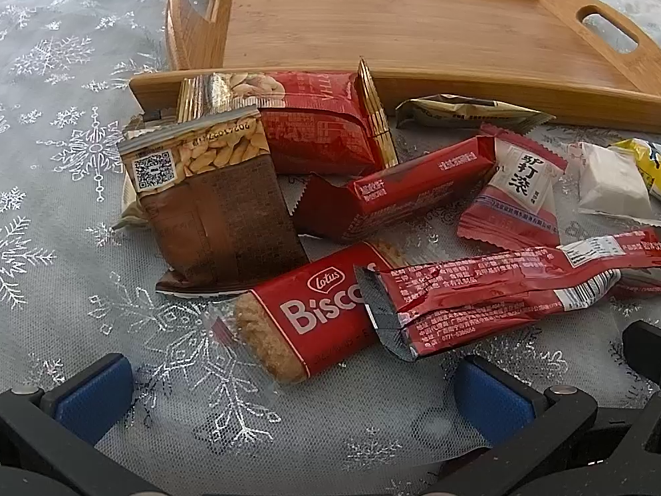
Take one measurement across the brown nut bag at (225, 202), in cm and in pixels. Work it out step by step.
True size ≈ 4.6 cm
Opposite edges: (149, 223), (278, 188)
Size in the image = sqrt((278 - 149)^2 + (223 - 188)^2) = 134 px
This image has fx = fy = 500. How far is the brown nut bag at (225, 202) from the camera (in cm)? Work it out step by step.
Distance from the camera = focal length * true size / size in the image = 500 * 4.6 / 134 = 17.2 cm
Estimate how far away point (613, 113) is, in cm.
24.8
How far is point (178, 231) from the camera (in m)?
0.164
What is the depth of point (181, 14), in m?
0.262
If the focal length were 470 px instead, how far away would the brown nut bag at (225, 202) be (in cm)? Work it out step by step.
Distance from the camera = focal length * true size / size in the image = 470 * 4.6 / 134 = 16.1 cm
